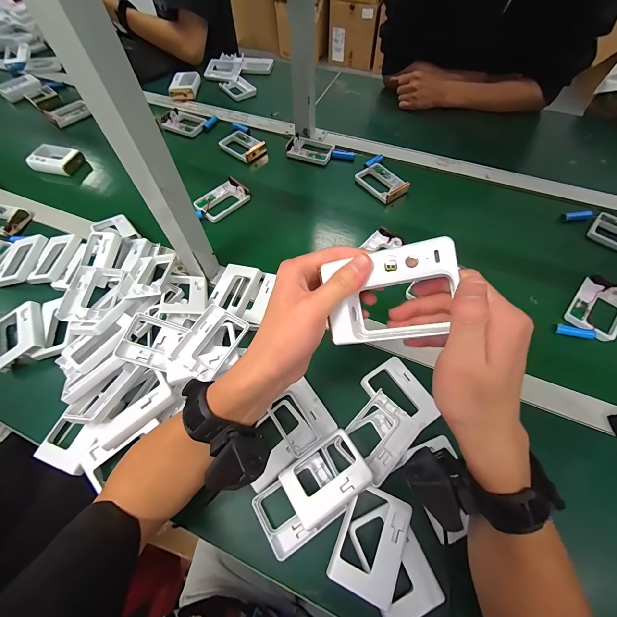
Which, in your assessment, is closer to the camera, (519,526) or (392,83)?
(519,526)

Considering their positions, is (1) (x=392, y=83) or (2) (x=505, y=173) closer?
(2) (x=505, y=173)

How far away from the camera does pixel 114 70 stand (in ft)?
0.84

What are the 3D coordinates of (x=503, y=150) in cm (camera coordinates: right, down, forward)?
(52.0, -42.3, 80.0)

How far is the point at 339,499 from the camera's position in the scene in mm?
324

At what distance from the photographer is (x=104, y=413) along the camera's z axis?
1.161ft

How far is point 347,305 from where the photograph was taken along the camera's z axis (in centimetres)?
22.5

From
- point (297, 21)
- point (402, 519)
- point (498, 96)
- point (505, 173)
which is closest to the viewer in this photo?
point (402, 519)

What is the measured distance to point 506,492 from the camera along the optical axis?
0.20 m

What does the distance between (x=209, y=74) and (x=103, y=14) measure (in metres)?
0.80

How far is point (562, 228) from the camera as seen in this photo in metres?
0.57

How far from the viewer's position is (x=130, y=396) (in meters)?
0.40

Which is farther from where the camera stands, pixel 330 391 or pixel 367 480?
pixel 330 391

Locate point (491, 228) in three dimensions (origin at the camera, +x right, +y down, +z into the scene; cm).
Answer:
(36.1, -15.7, 59.0)

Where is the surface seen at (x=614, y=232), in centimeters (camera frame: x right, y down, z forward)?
(56.7, -14.1, 55.6)

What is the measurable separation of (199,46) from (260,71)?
205 millimetres

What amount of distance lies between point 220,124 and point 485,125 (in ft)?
2.21

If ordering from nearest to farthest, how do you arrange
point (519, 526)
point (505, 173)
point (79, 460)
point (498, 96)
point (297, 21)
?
point (519, 526), point (79, 460), point (297, 21), point (505, 173), point (498, 96)

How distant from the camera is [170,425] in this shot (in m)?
0.28

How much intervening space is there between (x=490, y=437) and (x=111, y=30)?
423mm

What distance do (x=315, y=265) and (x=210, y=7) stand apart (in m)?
1.15

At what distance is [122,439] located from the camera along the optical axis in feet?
1.17

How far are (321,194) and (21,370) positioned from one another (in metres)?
0.61
